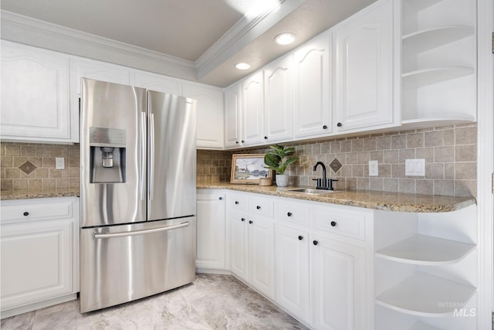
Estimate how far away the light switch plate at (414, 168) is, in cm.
160.4
